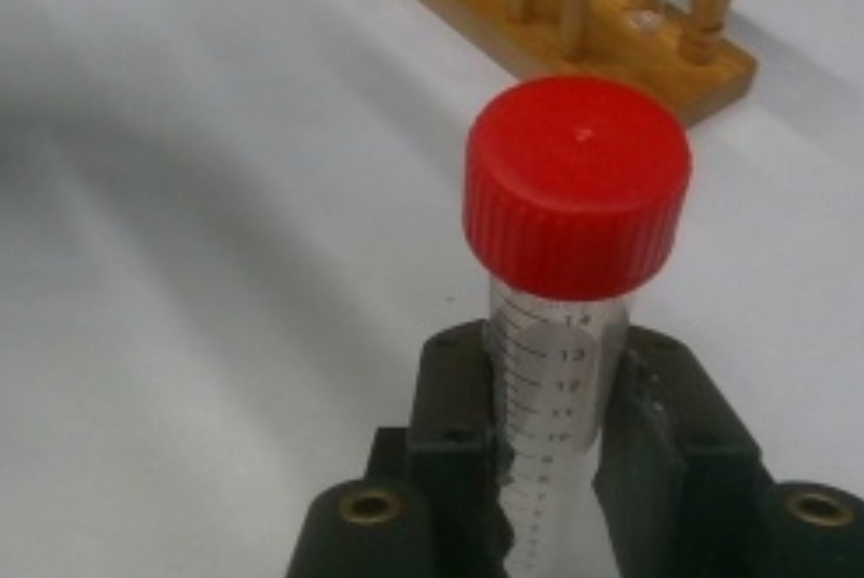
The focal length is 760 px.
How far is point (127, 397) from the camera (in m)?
0.216
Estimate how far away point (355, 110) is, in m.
0.285
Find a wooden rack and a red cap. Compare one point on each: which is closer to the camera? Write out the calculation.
Wooden rack: pixel (522, 5), depth ≈ 28.7 cm
Red cap: pixel (575, 148), depth ≈ 5.7 cm
Compare the depths: 5.7 < 28.7
Closer to the camera: red cap
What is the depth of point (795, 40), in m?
0.315
